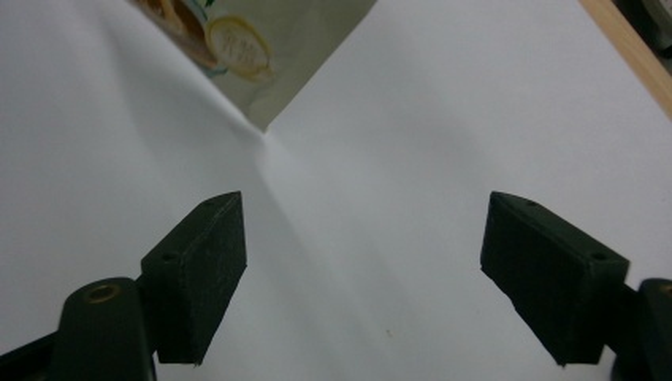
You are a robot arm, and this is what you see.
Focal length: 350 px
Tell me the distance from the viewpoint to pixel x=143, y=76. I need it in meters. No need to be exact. approx. 0.20 meters
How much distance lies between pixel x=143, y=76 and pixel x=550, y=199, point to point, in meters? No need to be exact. approx. 0.28 meters
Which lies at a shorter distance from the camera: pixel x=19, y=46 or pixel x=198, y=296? pixel x=198, y=296
